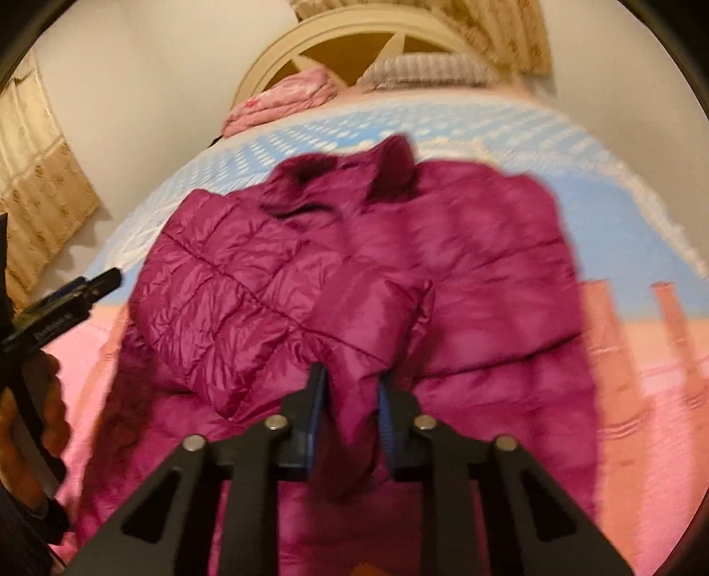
The z-distance from the camera to the spot at (415, 375) is 147 millimetres.
The z-distance from the camera to the spot at (299, 310) is 147 millimetres.
The z-distance from the camera to the spot at (581, 315) is 133 millimetres.
The z-distance from the camera to the spot at (536, 325) is 140 millimetres.
The z-distance from the camera to the spot at (331, 482) is 107 millimetres.
